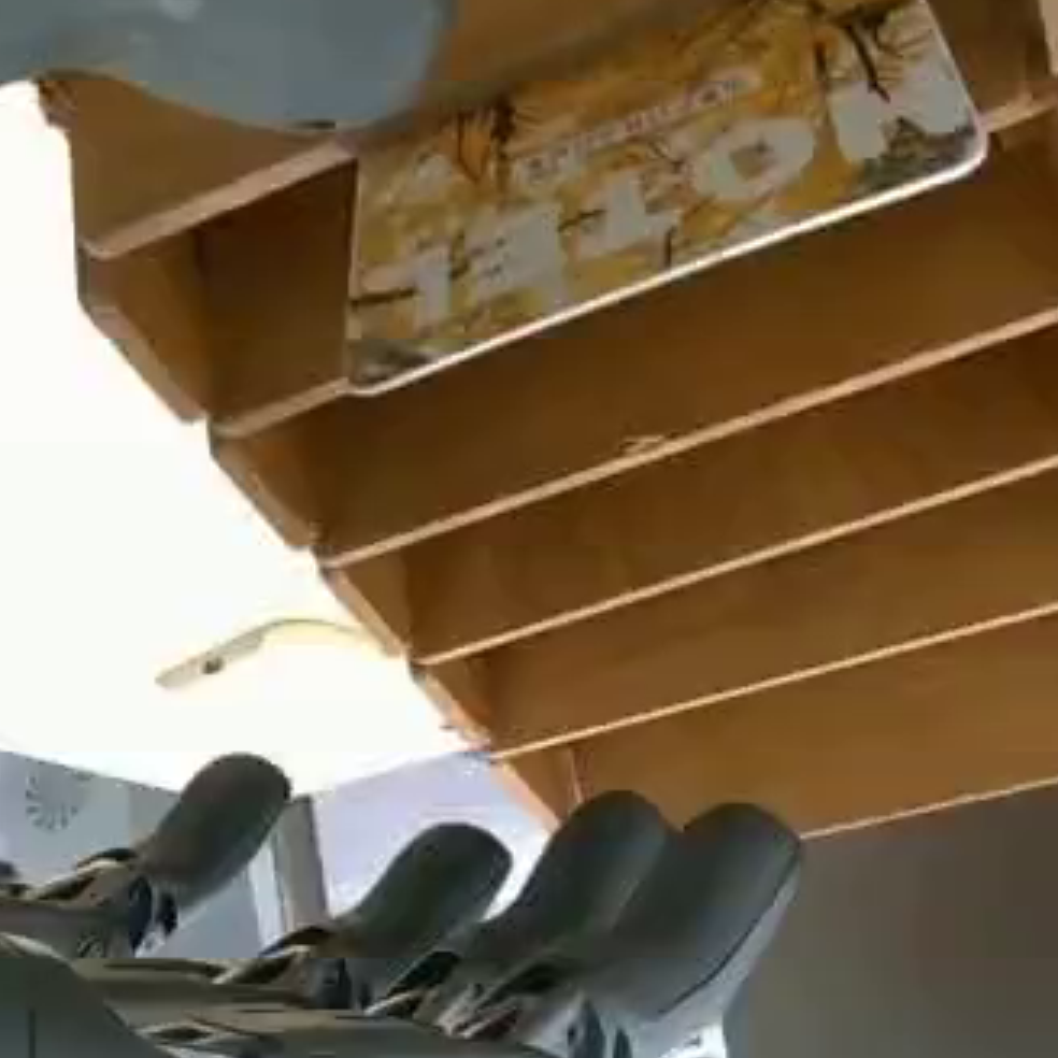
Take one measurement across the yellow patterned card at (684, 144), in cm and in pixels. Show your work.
True span ≈ 5.4 cm
Endpoints: (349, 270), (950, 45)
Span in pixels = √((950 - 349)² + (270 - 45)²) = 642 px
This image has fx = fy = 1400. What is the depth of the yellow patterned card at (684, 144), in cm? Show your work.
Distance from the camera = focal length × true span / span in pixels = 1400 × 5.4 / 642 = 11.8 cm
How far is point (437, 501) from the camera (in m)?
0.183
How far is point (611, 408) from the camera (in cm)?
17.5
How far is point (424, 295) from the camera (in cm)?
12.2
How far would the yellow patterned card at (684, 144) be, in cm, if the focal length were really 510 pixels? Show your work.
Distance from the camera = focal length × true span / span in pixels = 510 × 5.4 / 642 = 4.3 cm
